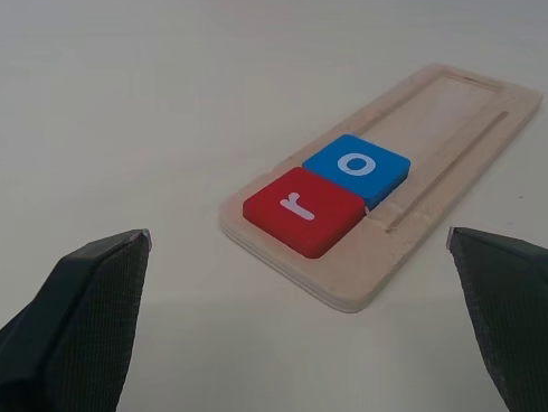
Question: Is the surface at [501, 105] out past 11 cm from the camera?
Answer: Yes

